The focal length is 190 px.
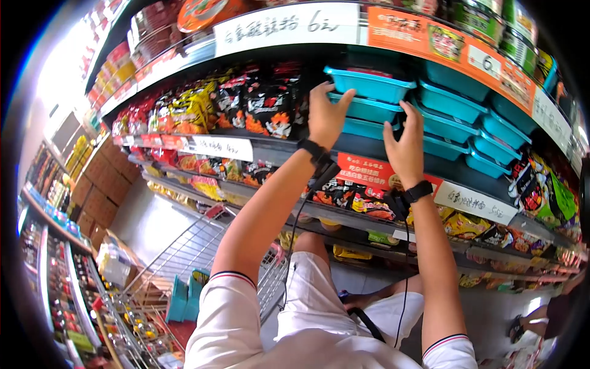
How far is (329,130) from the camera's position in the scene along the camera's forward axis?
31.9 cm

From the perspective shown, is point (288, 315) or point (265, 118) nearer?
point (265, 118)

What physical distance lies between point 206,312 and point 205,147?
1.701 ft

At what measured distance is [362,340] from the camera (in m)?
0.351

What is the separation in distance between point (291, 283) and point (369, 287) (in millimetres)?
687

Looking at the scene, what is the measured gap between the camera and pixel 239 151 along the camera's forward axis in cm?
49.4

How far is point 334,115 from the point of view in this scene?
321 mm

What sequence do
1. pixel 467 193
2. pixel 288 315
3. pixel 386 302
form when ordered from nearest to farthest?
1. pixel 467 193
2. pixel 288 315
3. pixel 386 302

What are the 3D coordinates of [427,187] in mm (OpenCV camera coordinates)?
(227, -22, 306)

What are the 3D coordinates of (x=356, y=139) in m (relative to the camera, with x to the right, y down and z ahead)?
(0.120, -0.146, 0.444)

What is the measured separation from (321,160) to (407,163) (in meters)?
0.157

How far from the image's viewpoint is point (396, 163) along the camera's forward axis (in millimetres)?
317

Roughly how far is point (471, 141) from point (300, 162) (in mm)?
458

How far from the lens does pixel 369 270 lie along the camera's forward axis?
103.0 centimetres

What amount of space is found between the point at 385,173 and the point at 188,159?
891 mm

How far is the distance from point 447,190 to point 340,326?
1.595 feet

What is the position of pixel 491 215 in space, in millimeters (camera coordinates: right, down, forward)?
(490, 46, 321)

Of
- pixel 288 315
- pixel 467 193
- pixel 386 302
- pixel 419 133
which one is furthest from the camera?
pixel 386 302

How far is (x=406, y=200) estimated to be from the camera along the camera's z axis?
0.326 metres

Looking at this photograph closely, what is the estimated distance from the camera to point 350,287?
1.103 metres

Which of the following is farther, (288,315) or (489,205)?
(288,315)

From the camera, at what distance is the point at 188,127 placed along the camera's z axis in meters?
0.508
